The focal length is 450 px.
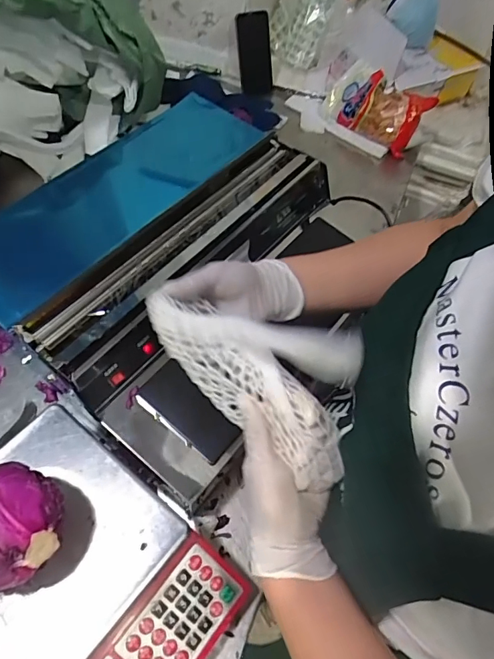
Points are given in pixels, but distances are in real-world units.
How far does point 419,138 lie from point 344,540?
863mm

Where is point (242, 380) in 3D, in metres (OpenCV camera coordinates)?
(-0.003, 0.039, 0.342)

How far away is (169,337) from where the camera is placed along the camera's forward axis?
0.35 meters

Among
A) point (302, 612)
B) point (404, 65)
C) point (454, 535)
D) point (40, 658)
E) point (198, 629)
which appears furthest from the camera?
point (404, 65)

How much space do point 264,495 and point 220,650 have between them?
0.29 meters

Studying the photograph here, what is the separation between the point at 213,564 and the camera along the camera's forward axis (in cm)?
49.1

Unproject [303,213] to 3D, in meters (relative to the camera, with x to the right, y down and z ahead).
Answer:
(0.088, -0.181, 0.705)

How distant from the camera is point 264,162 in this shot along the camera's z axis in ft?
2.24

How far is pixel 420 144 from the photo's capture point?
94.5 centimetres

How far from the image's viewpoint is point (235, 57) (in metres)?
1.01

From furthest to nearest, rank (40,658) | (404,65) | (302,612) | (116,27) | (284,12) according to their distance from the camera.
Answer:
(284,12) > (404,65) > (116,27) > (40,658) > (302,612)

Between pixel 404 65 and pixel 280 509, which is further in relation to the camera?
pixel 404 65

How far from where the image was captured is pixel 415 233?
47.2cm

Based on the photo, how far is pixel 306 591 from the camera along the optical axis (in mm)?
335

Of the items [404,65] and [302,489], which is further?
[404,65]

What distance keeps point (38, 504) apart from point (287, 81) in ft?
3.23

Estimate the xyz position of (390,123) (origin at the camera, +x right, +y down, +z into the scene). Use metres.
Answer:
(0.288, -0.412, 0.908)

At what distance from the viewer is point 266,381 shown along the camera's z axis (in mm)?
344

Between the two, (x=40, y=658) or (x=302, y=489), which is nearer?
(x=302, y=489)

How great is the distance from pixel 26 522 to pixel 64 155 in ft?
2.24

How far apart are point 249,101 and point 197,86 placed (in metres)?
0.13

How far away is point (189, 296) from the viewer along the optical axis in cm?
39.4

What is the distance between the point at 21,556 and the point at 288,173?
0.57 meters
